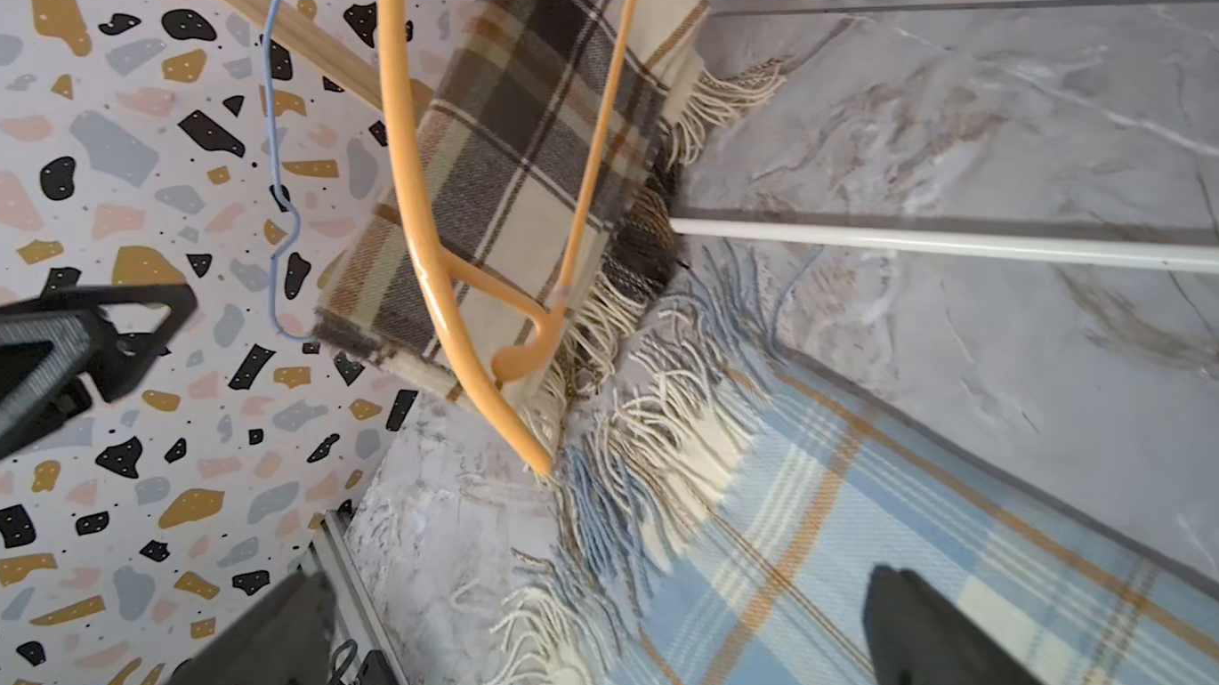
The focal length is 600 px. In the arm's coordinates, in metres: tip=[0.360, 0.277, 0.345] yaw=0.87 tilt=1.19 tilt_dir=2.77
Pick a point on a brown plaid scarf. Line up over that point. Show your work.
Brown plaid scarf: pixel (506, 124)
Going straight down, the gripper lands at: (1010, 680)
Offset right in the image ≈ -0.189 m
Offset up in the image ≈ 0.319 m
Image right, in the arm's axes = (cos(yaw), sin(yaw)) = (cos(0.87), sin(0.87)) = (0.645, 0.764)
Image up, in the arm's axes = (-sin(yaw), cos(yaw)) = (-0.764, 0.645)
Move = offset right × image right + offset up × image up = -0.189 × (0.645, 0.764) + 0.319 × (-0.764, 0.645) = (-0.366, 0.061) m
New position = tip + move = (0.360, 0.277) + (-0.366, 0.061) = (-0.006, 0.338) m
Distance to move = √((-0.366)² + 0.061²) = 0.371 m
Lined up before moving (within 0.02 m)? 0.371 ≥ 0.02, so no
